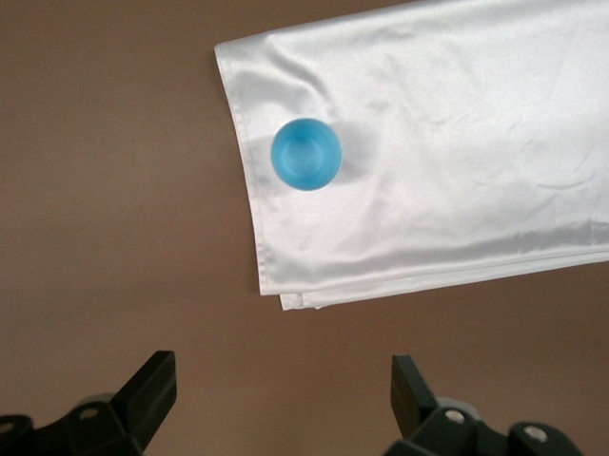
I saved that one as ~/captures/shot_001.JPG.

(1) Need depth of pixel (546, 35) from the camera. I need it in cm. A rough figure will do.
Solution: 43 centimeters
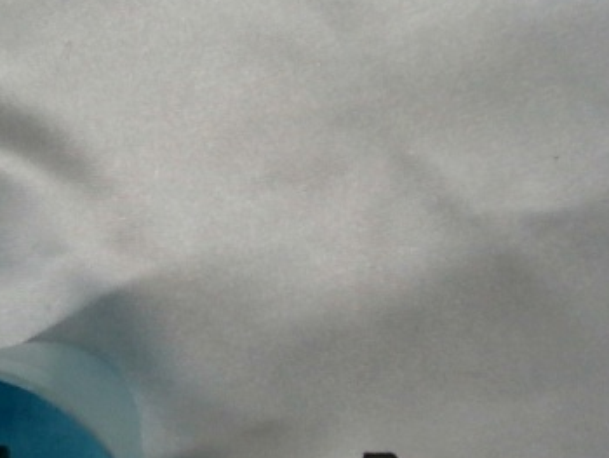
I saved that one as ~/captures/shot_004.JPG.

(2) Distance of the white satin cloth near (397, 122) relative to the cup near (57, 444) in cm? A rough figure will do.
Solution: 15 centimeters
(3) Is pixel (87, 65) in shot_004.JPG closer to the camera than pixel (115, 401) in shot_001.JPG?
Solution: no
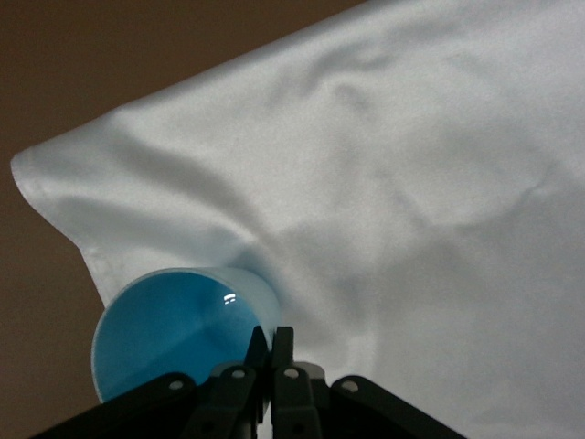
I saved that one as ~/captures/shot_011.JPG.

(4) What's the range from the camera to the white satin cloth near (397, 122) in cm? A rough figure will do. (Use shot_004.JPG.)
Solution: 21 centimeters
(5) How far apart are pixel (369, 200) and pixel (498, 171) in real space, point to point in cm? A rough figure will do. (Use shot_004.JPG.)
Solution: 4 centimeters
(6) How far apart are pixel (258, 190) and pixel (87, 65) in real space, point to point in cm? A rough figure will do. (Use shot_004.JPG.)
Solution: 6 centimeters
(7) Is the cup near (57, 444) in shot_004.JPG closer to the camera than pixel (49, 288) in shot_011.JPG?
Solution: yes
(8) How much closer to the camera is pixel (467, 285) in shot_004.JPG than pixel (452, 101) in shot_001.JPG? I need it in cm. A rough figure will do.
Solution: 24 centimeters
